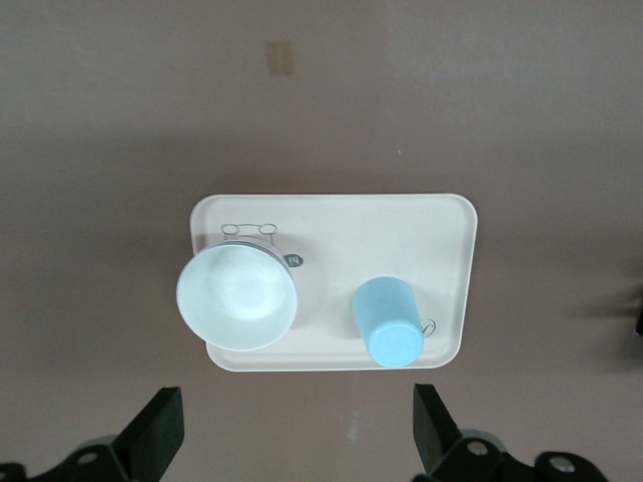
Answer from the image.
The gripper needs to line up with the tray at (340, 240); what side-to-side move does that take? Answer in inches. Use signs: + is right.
1.1
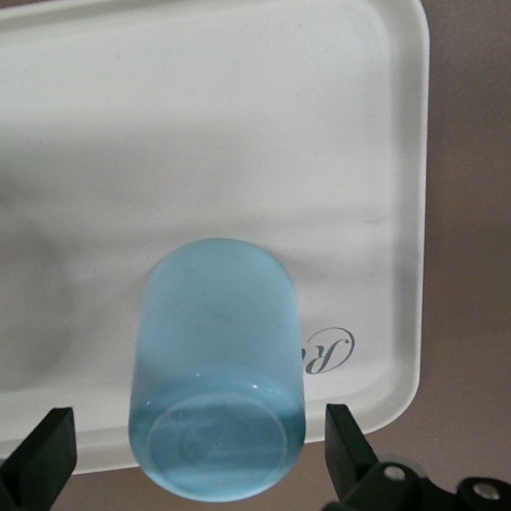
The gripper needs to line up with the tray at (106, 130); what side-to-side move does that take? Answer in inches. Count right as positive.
-1.6
